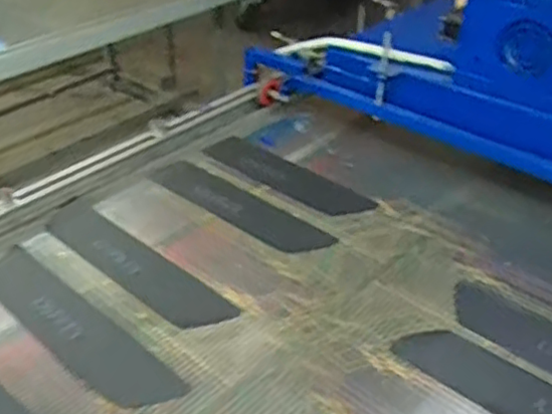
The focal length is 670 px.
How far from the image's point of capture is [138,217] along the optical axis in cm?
130.1

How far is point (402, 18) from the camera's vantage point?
6.912 ft

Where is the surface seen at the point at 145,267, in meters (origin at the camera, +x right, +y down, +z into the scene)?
(-0.229, 0.107, 1.164)

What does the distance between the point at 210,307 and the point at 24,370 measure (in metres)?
0.300

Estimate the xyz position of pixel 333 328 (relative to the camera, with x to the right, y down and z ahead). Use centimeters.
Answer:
(9.1, 19.3, 107.3)

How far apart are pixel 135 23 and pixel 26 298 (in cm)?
141.9

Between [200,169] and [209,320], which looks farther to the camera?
[200,169]

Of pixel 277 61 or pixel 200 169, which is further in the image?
pixel 277 61

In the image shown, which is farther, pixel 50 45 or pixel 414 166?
pixel 50 45

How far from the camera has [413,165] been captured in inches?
61.41

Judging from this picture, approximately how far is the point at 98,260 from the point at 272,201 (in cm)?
37.0

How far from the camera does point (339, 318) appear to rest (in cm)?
109.3

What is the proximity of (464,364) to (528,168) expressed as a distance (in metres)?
0.551

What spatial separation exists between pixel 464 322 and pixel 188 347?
0.438m

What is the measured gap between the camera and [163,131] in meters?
1.541

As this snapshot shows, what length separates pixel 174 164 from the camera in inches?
57.77

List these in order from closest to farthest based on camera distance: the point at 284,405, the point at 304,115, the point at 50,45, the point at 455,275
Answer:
the point at 284,405 < the point at 455,275 < the point at 304,115 < the point at 50,45

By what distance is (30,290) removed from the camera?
3.644 ft

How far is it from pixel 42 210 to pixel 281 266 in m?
0.491

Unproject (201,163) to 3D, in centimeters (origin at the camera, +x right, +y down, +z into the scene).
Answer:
(-16.7, -9.8, 149.8)

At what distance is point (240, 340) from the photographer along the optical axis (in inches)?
40.68

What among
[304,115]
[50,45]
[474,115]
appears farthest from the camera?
[50,45]

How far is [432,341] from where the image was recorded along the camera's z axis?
104.7 cm
